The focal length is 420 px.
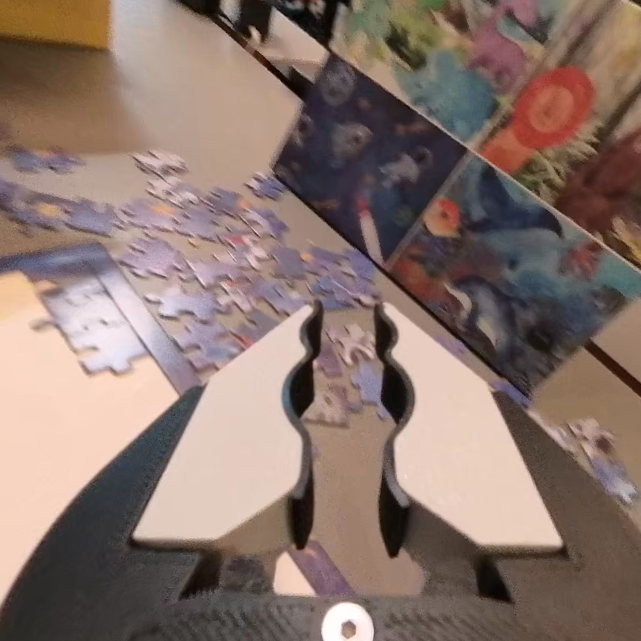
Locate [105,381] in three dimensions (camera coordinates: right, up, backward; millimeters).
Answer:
(-107, -32, -219)

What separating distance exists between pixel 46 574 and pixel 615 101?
33.8 cm

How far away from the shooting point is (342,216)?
0.36 m

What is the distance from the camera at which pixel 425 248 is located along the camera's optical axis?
1.076 feet

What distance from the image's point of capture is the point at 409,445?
0.254ft

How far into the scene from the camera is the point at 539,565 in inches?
2.22

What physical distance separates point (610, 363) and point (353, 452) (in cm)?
28.3

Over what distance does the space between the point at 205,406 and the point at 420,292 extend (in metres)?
0.27

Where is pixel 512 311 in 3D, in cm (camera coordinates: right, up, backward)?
(14.3, 0.5, -29.6)

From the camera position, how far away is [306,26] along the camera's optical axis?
2601mm

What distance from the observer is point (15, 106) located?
13.95 inches

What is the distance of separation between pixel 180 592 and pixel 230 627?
0.01 m

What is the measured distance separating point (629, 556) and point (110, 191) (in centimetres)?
35.1

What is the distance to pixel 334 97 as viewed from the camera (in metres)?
0.36

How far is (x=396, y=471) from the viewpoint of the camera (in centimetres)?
7.2

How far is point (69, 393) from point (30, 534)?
6.4cm

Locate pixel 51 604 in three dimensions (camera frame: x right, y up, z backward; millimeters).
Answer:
(-36, -38, -57)

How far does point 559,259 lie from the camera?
0.906 ft
